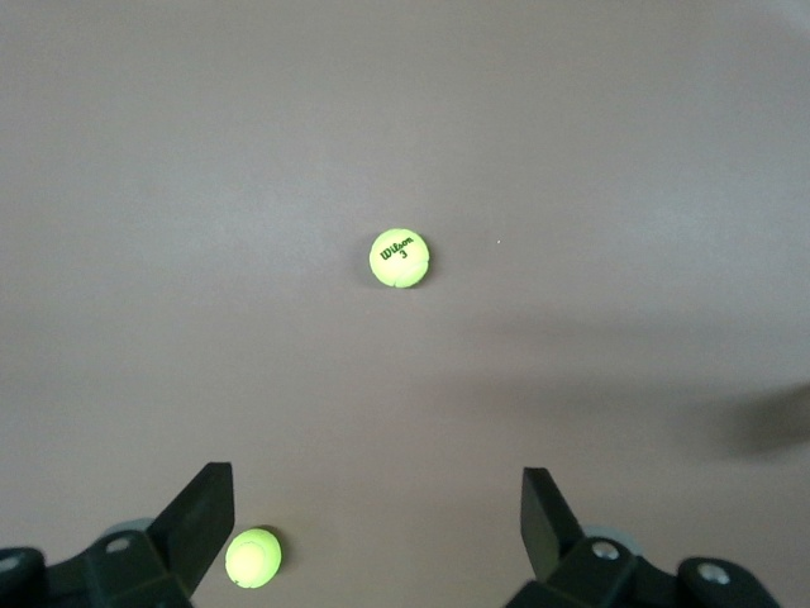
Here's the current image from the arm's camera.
Relative to where the gripper currently aims, the ball at pixel (x=400, y=256) lies 0.0 in right and 3.4 in up.
Along the camera's viewing axis, the ball at pixel (x=400, y=256) is 21.5 in out.
